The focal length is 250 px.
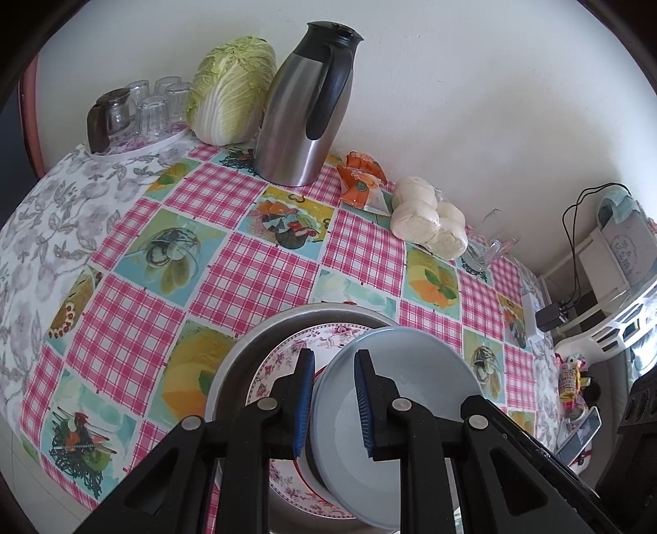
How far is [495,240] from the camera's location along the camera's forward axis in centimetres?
38.6

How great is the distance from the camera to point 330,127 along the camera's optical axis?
0.32 m

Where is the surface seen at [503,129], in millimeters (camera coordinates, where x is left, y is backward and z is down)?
(-363, -363, -342)

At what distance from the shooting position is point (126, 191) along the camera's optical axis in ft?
0.89

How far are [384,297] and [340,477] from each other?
0.27 metres

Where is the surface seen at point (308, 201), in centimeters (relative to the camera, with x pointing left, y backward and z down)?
(3.8, -38.3, -13.9)

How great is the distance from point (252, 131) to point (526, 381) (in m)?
0.71

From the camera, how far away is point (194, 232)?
0.28 m

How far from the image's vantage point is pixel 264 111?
0.30m

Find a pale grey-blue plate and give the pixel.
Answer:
(407, 394)

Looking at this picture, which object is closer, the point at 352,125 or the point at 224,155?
the point at 224,155

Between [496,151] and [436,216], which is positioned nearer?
[436,216]

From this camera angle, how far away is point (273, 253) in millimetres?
311

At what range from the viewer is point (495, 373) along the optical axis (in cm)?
34.7

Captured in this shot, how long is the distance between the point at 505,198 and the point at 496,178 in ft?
0.21

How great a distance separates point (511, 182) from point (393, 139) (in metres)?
0.31

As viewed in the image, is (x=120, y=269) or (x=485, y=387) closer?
(x=120, y=269)

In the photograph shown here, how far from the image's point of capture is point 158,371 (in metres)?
0.20
